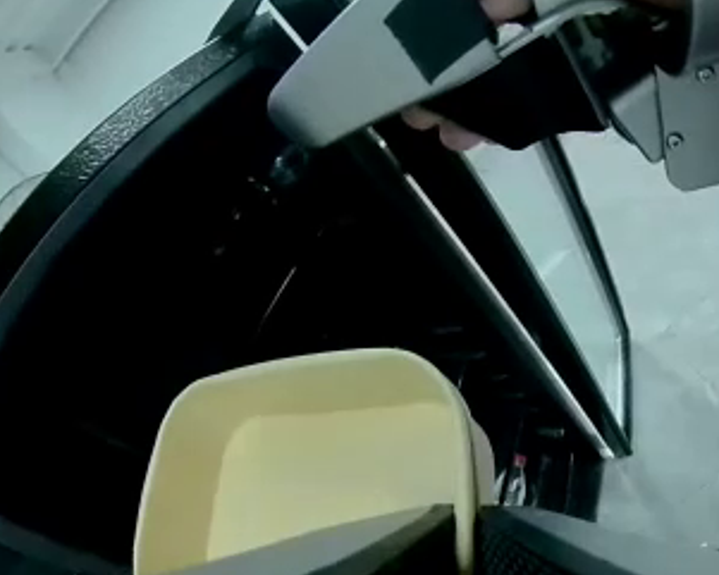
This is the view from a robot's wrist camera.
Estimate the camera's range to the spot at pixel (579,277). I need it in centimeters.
The camera is 67.1 centimeters from the spot at pixel (579,277).
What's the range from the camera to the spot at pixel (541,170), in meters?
Maybe 0.573 meters.
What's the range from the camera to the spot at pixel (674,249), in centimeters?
Approximately 90.5 centimeters.
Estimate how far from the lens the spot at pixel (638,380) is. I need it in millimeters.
The camera is 759 millimeters from the spot at pixel (638,380).
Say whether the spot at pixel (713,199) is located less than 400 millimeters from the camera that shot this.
no
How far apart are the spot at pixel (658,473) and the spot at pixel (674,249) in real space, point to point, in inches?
Looks like 29.8 inches.
